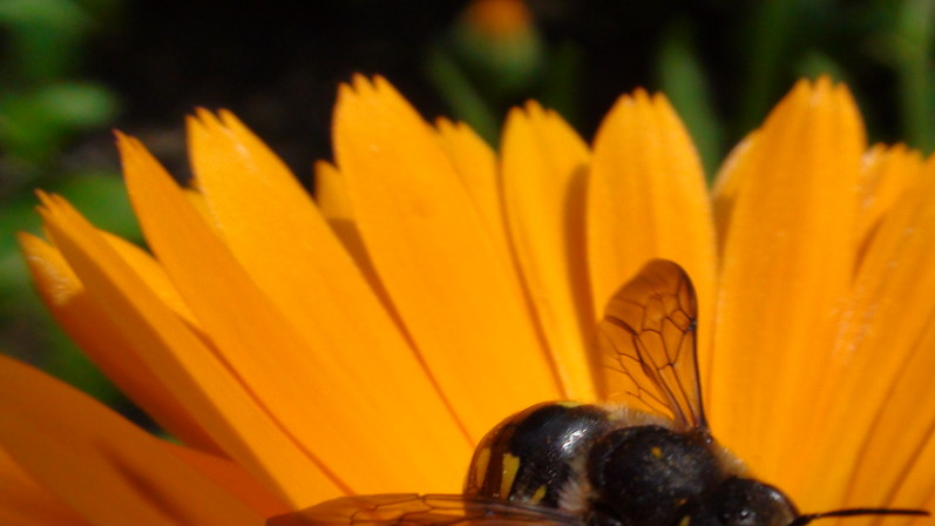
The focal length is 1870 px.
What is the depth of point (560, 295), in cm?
6.3
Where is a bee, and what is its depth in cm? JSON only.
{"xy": [620, 494], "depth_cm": 5.1}
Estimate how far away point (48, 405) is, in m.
0.040
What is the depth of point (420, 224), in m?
0.059
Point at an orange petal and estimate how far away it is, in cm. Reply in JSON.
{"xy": [298, 411], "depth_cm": 5.1}
